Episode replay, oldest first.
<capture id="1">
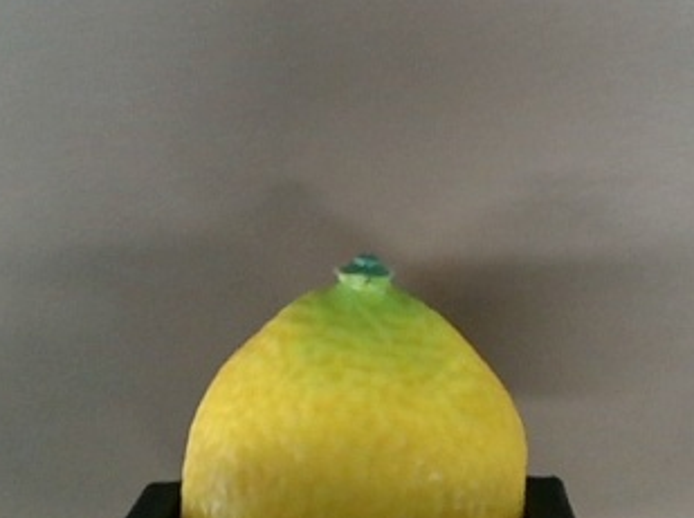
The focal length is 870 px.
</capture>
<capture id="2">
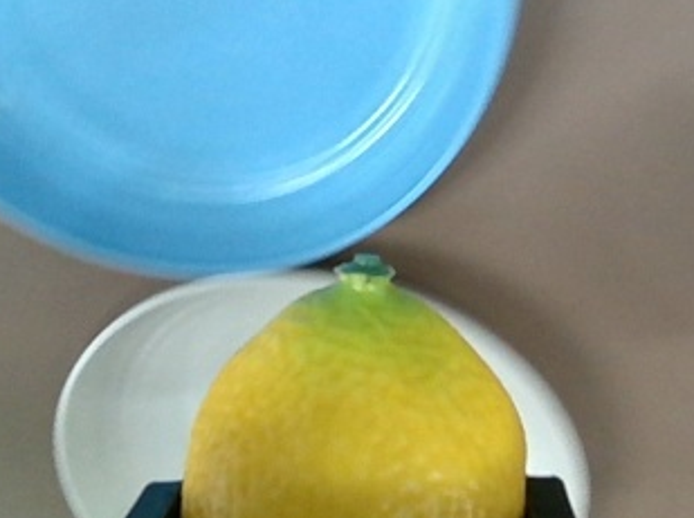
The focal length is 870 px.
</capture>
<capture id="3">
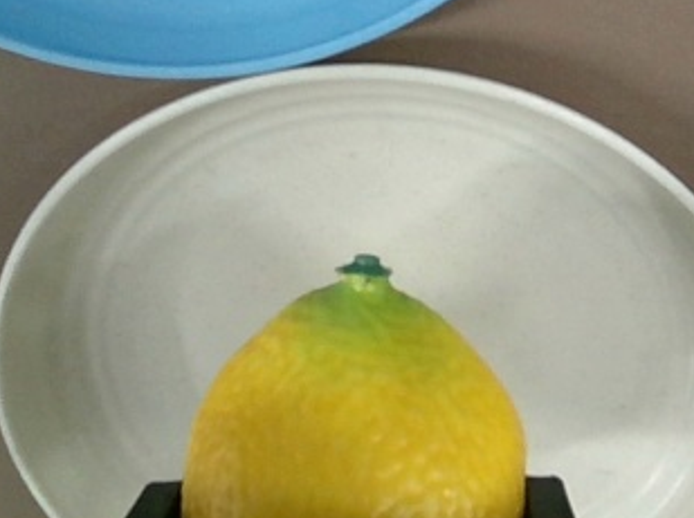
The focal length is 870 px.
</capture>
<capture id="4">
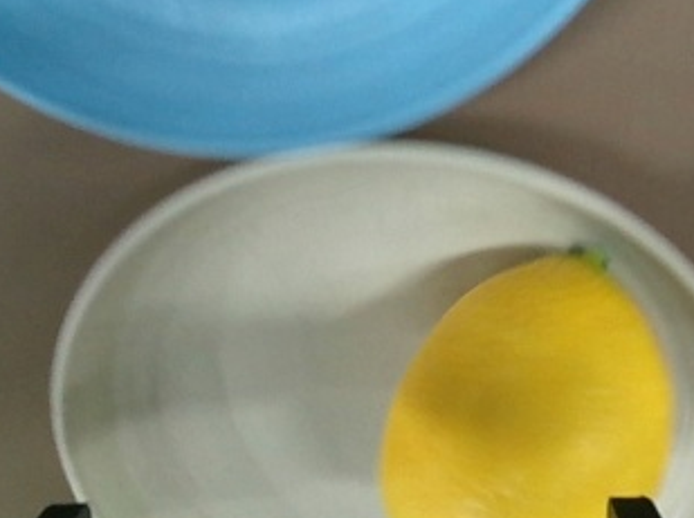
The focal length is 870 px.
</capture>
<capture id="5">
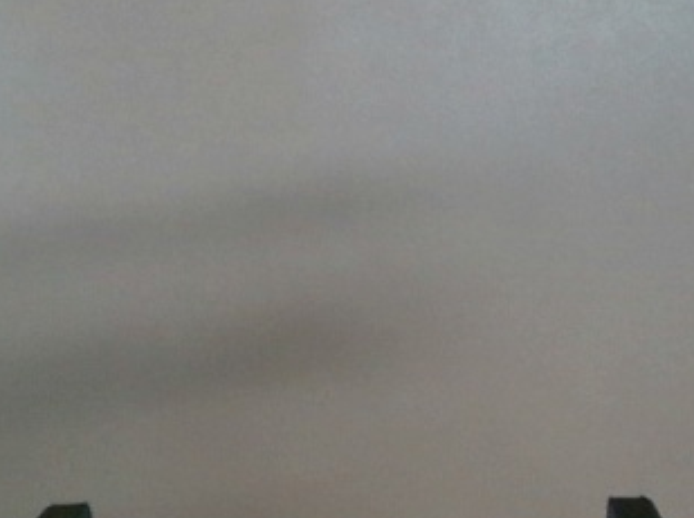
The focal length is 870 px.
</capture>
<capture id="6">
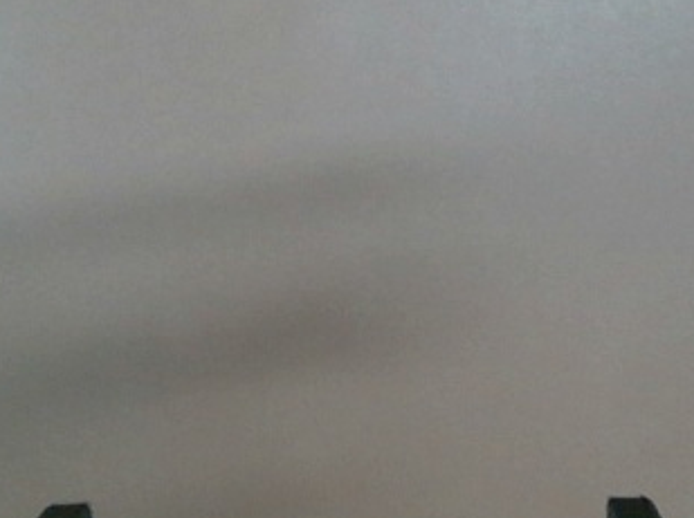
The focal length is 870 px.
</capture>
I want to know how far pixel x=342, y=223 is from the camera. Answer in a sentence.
The camera is 0.568 m from pixel x=342, y=223.

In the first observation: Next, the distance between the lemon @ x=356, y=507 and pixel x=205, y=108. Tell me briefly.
Approximately 0.089 m.

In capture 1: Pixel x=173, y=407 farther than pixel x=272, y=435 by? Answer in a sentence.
The gap is 0.089 m.

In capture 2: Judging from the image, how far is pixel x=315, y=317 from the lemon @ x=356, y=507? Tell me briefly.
About 0.033 m, straight-line.

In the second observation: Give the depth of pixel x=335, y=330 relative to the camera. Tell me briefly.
Close to 0.139 m.

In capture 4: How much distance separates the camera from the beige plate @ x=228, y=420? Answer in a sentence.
The camera is 0.263 m from the beige plate @ x=228, y=420.

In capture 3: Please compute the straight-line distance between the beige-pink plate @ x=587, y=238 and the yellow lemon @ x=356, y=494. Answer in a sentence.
That's roughly 0.091 m.

